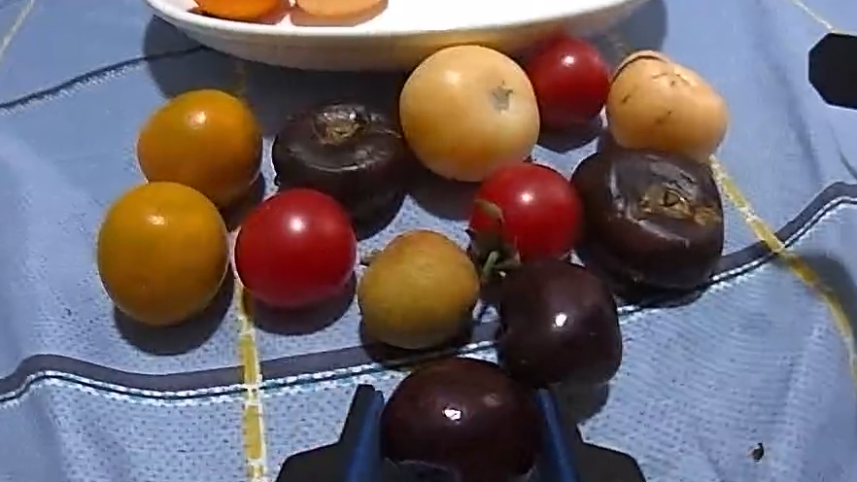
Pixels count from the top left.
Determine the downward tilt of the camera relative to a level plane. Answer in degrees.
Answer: 51
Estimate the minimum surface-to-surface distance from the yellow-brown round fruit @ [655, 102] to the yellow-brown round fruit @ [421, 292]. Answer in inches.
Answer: 2.6
